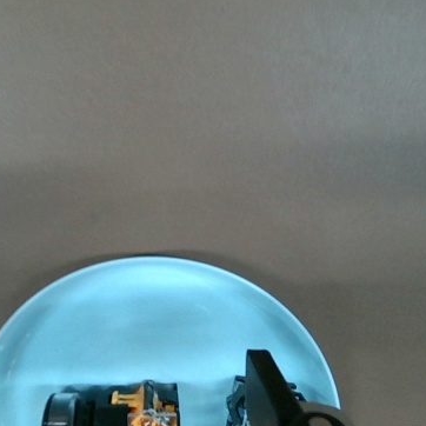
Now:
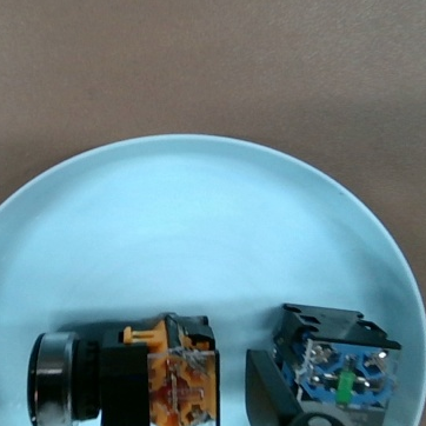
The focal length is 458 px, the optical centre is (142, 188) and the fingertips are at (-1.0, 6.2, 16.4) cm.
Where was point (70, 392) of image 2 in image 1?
out of view
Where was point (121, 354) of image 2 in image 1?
[109, 412]
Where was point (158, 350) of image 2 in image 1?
[136, 410]
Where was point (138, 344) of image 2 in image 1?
[122, 405]
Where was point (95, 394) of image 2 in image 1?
out of view
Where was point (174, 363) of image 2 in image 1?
[147, 421]
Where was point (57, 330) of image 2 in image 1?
[64, 389]
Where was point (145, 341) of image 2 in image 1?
[127, 403]
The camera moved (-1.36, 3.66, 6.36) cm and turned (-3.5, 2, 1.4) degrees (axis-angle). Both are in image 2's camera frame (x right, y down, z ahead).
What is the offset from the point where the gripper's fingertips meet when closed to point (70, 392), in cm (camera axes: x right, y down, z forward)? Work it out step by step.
Match in image 1: out of view, so can't triangulate
Depth by eye: about 15.6 cm
Right of the camera = (x - centre x) * depth / focal length = (70 - 142) * 15.6 / 458 = -2.5 cm
Down from the camera = (y - centre y) * depth / focal length = (392 - 188) * 15.6 / 458 = 6.9 cm
From the fingertips = (right, down, depth) - fingertips = (-2.5, 6.9, 15.6) - (-1.0, 6.2, 16.4) = (-1.5, 0.7, -0.8) cm
Between the fingers? yes
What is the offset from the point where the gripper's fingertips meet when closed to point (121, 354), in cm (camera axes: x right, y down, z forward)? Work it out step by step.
Match in image 1: (109, 412)
Lens distortion: small, but the shift is too small to rely on once the turn is undone
Depth by eye: about 16.1 cm
Right of the camera = (x - centre x) * depth / focal length = (121 - 142) * 16.1 / 458 = -0.7 cm
Down from the camera = (y - centre y) * depth / focal length = (354 - 188) * 16.1 / 458 = 5.8 cm
From the fingertips = (right, down, depth) - fingertips = (-0.7, 5.8, 16.1) - (-1.0, 6.2, 16.4) = (0.3, -0.4, -0.3) cm
Between the fingers? yes
